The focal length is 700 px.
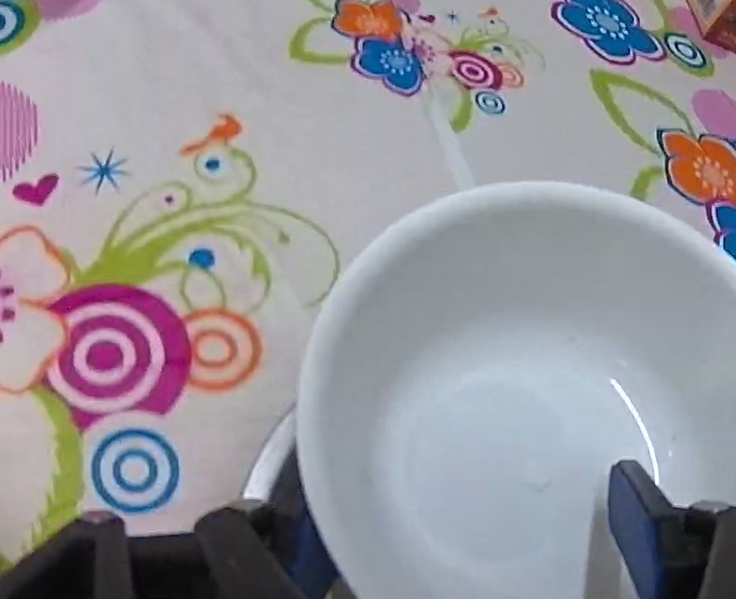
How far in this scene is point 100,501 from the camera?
0.618 ft

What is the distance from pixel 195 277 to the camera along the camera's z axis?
0.233 m

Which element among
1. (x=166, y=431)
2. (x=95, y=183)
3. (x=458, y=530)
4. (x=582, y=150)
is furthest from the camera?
(x=582, y=150)

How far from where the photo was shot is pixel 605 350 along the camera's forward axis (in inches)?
6.34

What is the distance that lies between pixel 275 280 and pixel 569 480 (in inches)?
4.88

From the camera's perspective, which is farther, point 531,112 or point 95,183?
point 531,112

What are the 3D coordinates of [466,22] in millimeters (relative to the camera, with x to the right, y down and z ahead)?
(48, -149, 351)

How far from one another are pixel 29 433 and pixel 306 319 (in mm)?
101

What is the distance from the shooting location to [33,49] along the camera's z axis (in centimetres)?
26.2

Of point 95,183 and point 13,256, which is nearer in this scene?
point 13,256

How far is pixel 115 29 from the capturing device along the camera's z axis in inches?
11.03

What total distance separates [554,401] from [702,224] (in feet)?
0.689

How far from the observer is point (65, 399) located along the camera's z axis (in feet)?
0.657

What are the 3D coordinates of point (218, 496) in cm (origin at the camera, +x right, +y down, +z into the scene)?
(-4.6, 5.7, 19.8)

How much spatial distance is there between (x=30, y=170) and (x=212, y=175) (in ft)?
0.236

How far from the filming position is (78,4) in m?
0.282

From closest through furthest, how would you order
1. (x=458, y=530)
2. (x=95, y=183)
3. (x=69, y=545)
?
(x=69, y=545) → (x=458, y=530) → (x=95, y=183)

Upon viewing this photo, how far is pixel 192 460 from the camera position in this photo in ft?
0.663

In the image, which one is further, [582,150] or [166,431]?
[582,150]

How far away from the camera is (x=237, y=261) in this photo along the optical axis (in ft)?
0.791

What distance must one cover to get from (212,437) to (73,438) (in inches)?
1.75

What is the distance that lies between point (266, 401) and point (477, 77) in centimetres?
19.7

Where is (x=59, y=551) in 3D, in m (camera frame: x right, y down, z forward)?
(-0.047, 0.035, 0.089)
